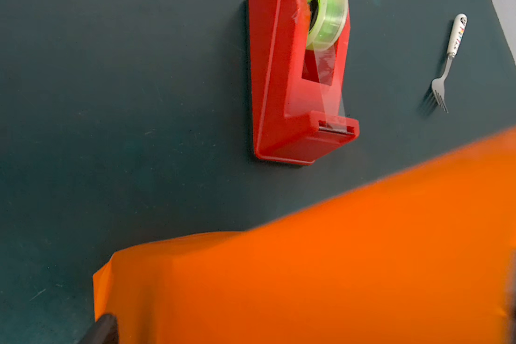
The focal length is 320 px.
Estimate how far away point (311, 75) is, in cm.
23.7
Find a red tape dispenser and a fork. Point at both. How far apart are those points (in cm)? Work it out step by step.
Red tape dispenser: pixel (282, 79), depth ≈ 23.5 cm
Fork: pixel (448, 63), depth ≈ 40.9 cm
Offset in the image plane ≈ 26.2 cm
Depth offset = 40.9 − 23.5 = 17.4 cm
Straight-line distance = √(offset in the image plane² + depth offset²) = √(26.2² + 17.4²) = 31.5 cm
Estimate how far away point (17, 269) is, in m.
0.181
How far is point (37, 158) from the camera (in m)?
0.198
